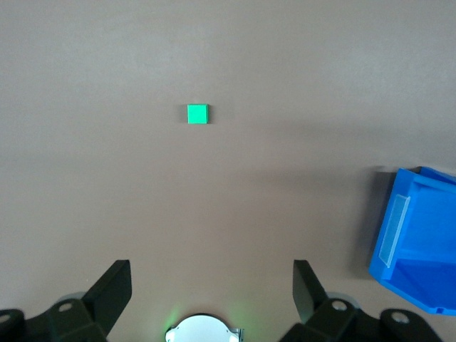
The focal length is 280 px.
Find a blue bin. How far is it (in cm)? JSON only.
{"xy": [414, 259], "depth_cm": 62.6}
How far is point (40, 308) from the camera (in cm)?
70.3
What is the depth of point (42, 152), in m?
0.578
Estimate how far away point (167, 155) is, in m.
0.574
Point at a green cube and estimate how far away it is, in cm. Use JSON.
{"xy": [197, 112], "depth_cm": 51.0}
